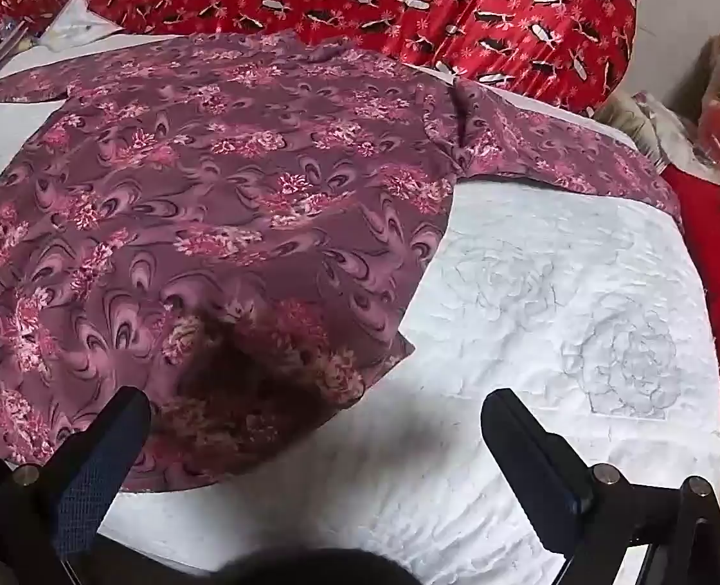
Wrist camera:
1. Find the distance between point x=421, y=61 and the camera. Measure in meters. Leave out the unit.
0.554
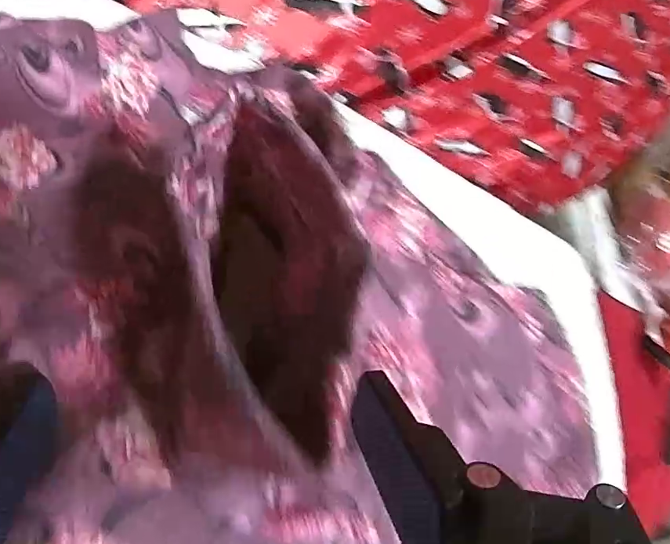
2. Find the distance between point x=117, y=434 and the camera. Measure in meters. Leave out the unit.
0.118
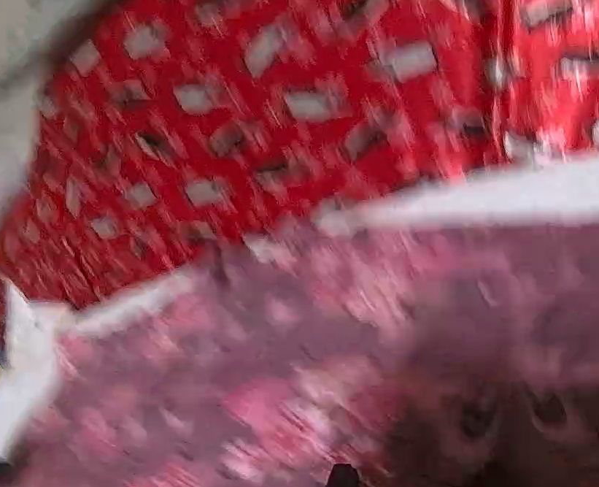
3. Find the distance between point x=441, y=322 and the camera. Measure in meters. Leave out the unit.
0.161
